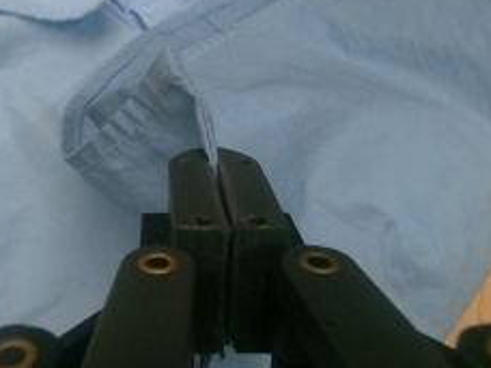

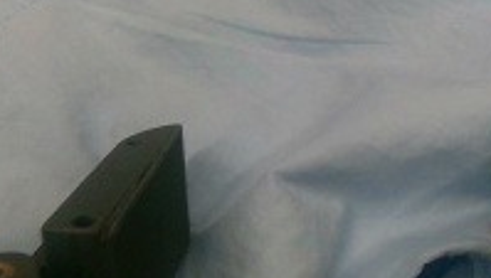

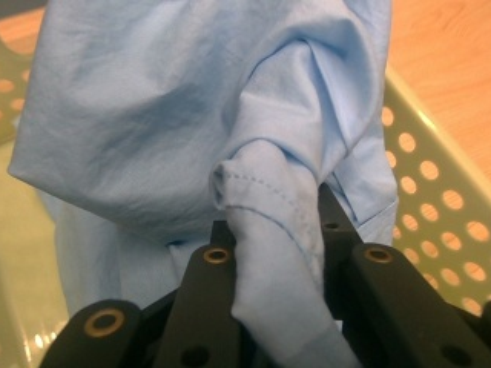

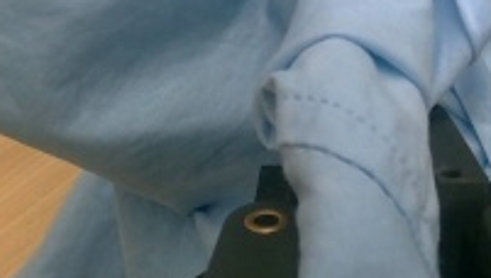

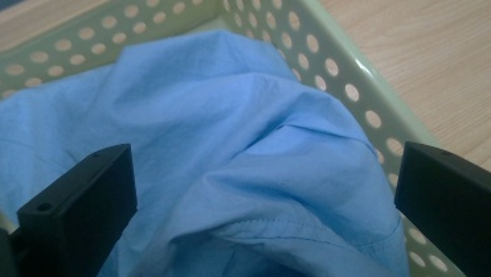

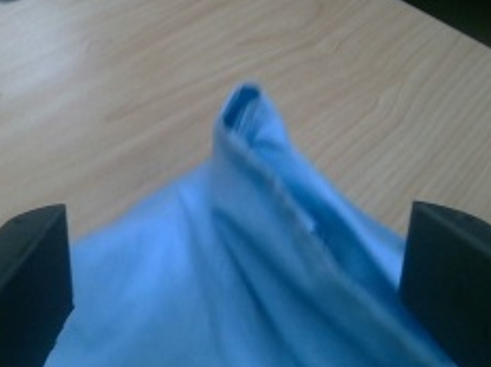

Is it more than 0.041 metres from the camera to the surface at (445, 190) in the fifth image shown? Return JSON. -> {"value": true}
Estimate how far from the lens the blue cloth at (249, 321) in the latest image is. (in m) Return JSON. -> {"value_m": 0.193}
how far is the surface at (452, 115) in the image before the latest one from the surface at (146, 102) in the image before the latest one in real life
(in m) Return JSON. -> {"value_m": 0.206}
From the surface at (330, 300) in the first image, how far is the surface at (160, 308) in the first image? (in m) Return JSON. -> {"value_m": 0.023}
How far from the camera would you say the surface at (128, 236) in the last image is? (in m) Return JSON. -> {"value_m": 0.207}
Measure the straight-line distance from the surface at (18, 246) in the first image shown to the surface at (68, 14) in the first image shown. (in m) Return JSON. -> {"value_m": 0.122}
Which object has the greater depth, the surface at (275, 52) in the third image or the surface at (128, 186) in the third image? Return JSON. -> {"value": "surface at (128, 186) in the third image"}
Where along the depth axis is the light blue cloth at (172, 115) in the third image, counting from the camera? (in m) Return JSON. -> {"value_m": 0.110}
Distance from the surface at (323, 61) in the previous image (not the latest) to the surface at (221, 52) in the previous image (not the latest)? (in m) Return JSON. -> {"value_m": 0.055}
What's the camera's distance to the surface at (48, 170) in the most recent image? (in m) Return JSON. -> {"value_m": 0.224}
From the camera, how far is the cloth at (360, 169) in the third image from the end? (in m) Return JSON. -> {"value_m": 0.072}
